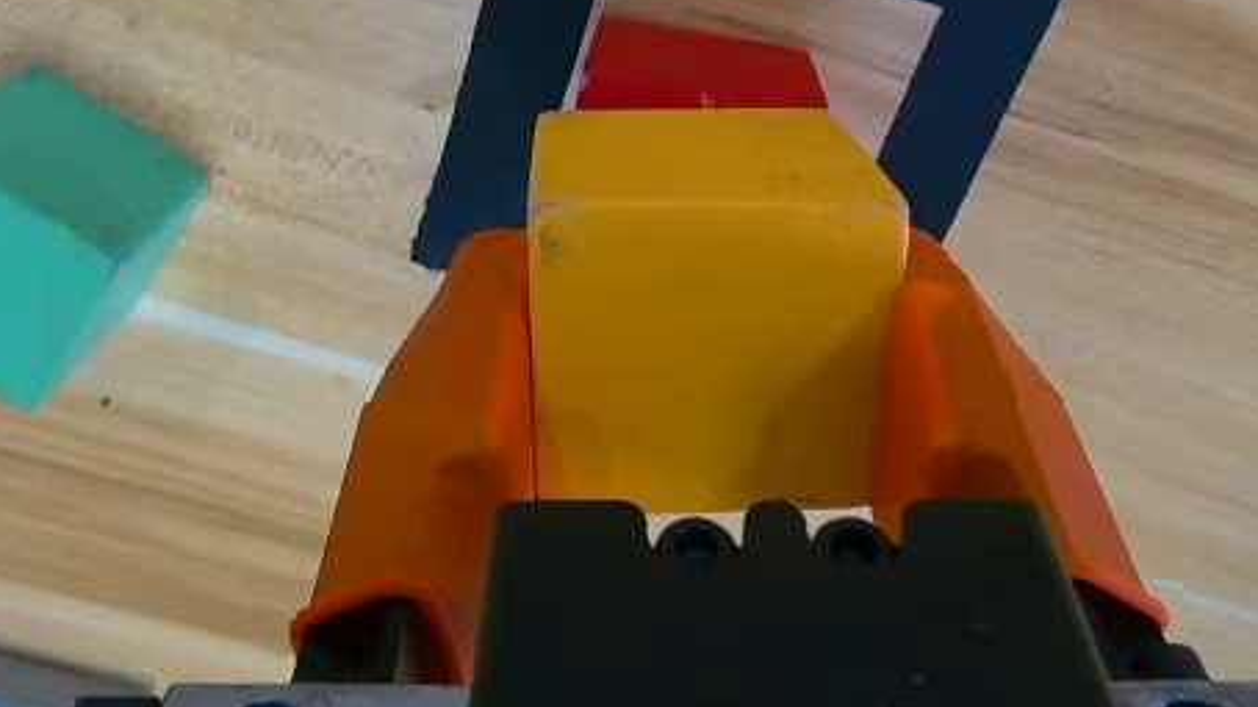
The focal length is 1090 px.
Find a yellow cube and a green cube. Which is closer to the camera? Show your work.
Yellow cube: pixel (716, 250), depth ≈ 12.1 cm
Green cube: pixel (26, 214), depth ≈ 18.0 cm
Comparison: 12.1 < 18.0
Closer: yellow cube
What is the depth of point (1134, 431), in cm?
23.7
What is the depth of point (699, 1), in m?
0.203
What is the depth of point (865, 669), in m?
0.069
